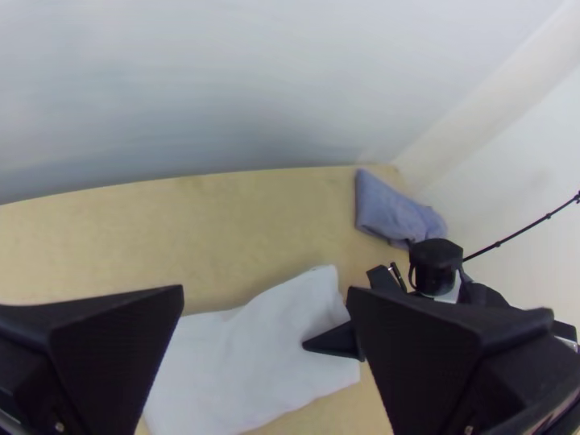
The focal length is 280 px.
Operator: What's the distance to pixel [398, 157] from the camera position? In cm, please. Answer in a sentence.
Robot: The depth of pixel [398, 157] is 111.6cm.
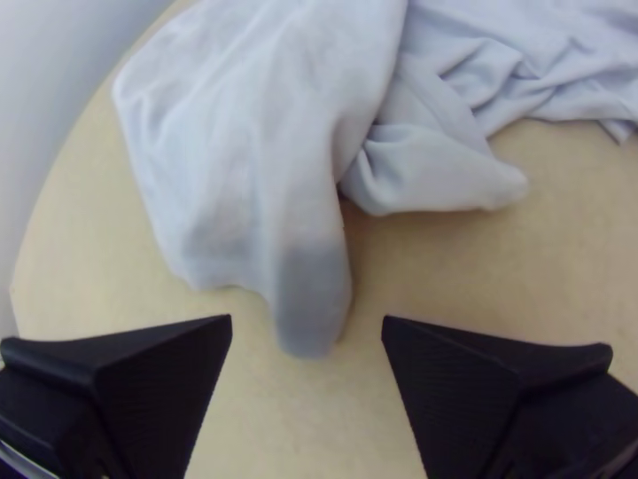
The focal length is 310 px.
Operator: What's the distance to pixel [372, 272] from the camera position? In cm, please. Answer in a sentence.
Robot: The depth of pixel [372, 272] is 14.4cm.
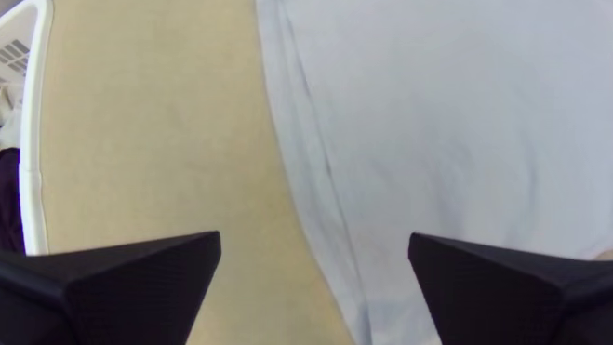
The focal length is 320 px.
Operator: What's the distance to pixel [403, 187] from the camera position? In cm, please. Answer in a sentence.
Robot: The depth of pixel [403, 187] is 22.8cm.
